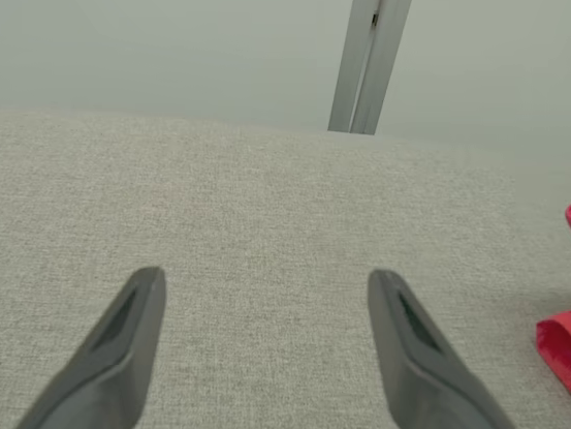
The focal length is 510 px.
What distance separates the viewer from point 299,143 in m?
0.432

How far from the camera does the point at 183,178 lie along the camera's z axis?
0.343 meters

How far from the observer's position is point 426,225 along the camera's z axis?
33.2 cm

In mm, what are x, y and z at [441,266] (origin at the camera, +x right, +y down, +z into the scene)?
(90, 30, 297)

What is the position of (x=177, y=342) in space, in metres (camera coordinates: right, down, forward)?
(-0.049, 0.058, 0.222)

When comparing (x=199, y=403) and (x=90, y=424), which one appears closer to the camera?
(x=90, y=424)

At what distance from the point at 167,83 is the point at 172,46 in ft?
0.173

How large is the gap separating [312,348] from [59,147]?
0.833ft

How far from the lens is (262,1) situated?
694 mm

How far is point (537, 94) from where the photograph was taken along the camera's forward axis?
2.597 feet

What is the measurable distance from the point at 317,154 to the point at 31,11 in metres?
0.505

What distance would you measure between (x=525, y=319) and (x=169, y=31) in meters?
0.605

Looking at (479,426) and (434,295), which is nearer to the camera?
(479,426)

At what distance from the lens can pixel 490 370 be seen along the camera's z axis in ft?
0.774

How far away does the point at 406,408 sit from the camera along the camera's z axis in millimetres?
84

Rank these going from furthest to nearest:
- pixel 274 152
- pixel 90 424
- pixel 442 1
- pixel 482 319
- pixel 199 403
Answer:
1. pixel 442 1
2. pixel 274 152
3. pixel 482 319
4. pixel 199 403
5. pixel 90 424

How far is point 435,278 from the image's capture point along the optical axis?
0.937 feet

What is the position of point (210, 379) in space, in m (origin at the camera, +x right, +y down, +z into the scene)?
(-0.032, 0.071, 0.209)

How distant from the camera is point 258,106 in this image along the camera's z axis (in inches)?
30.30

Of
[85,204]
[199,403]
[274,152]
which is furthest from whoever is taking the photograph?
[274,152]

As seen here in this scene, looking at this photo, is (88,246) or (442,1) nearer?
(88,246)

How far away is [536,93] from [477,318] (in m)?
0.638

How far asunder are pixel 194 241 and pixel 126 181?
8.1 centimetres
